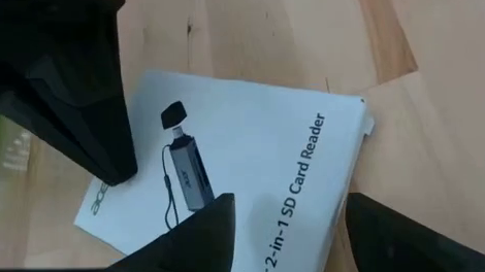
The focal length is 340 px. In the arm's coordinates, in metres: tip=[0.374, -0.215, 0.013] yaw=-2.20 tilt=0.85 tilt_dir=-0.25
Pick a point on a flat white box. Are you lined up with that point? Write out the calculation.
Flat white box: at (239, 178)
Where the gripper would land if it went straight down: (298, 211)
Offset right in the picture ≈ -0.023 m
Offset up in the picture ≈ 0.016 m
Picture right, in the arm's axes = (cos(yaw), sin(yaw)) = (cos(-2.20), sin(-2.20)) = (-0.589, -0.808)
Picture up, in the arm's axes = (-sin(yaw), cos(yaw)) = (0.808, -0.589)
Move = offset right × picture right + offset up × picture up = -0.023 × (-0.589, -0.808) + 0.016 × (0.808, -0.589) = (0.026, 0.009) m
New position = tip + move = (0.374, -0.215) + (0.026, 0.009) = (0.400, -0.206) m
Distance to move = √(0.026² + 0.009²) = 0.028 m
Lined up (within 0.02 m)? 0.028 ≥ 0.02, so no
